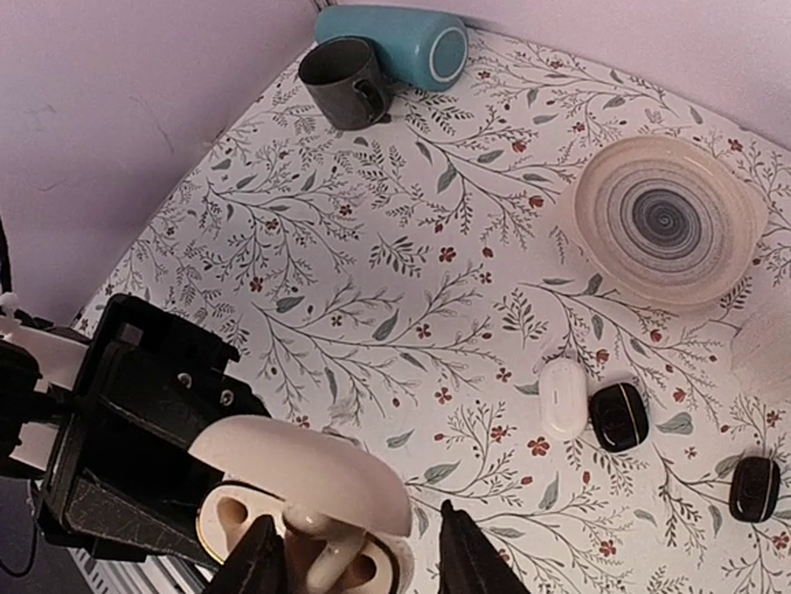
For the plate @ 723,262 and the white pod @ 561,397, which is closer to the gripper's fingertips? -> The white pod.
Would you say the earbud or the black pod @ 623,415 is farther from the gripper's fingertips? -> The black pod.
